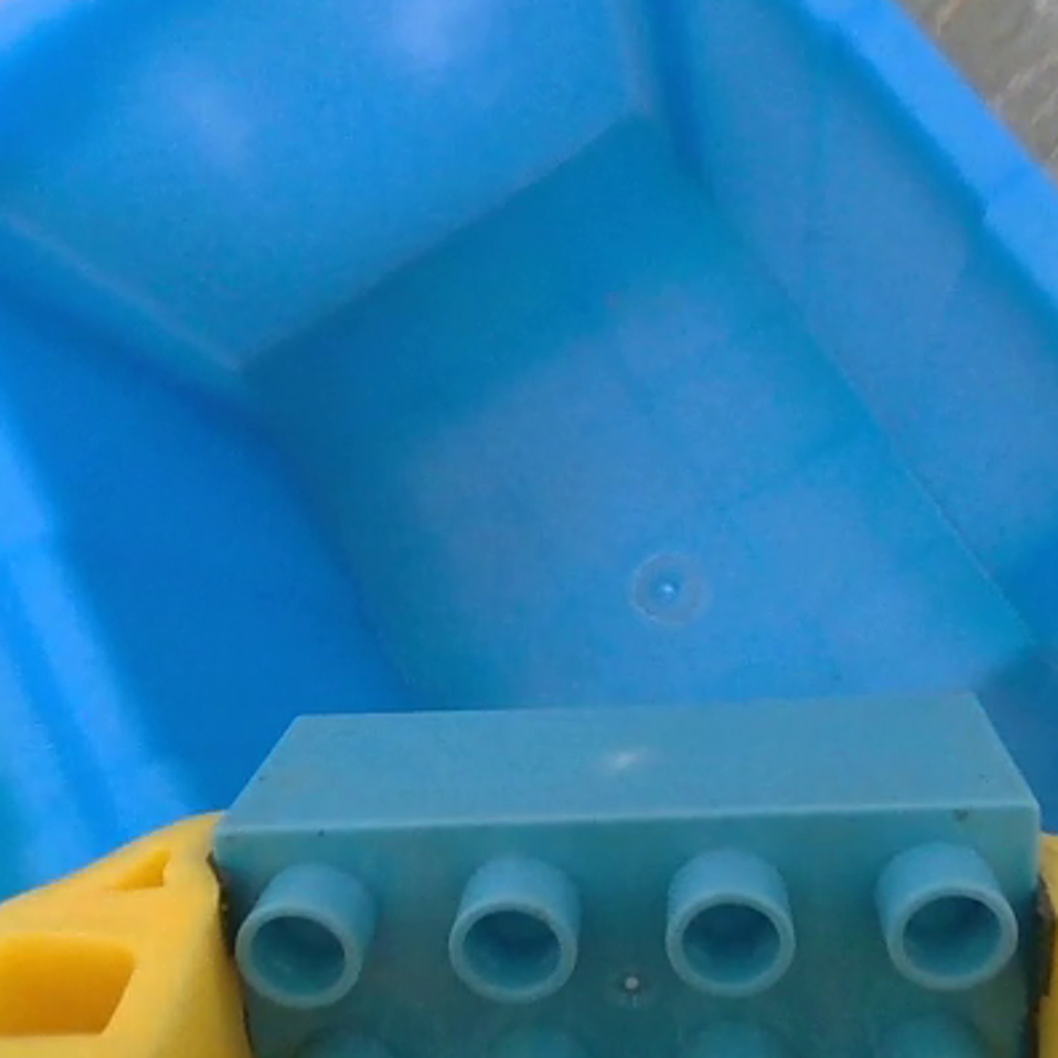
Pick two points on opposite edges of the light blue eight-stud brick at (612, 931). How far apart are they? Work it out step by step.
Actual size ≈ 5.9 cm
Opposite edges: (233, 944), (1050, 917)
Size in pixels = √((1050 - 233)² + (944 - 917)²) = 817 px
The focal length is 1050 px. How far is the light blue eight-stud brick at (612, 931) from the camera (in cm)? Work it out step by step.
Depth = focal length × actual size / size in pixels = 1050 × 5.9 / 817 = 7.6 cm
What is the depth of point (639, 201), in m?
0.265
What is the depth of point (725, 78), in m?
0.202
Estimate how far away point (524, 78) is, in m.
0.238
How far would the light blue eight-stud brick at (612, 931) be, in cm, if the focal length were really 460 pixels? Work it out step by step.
Depth = focal length × actual size / size in pixels = 460 × 5.9 / 817 = 3.3 cm
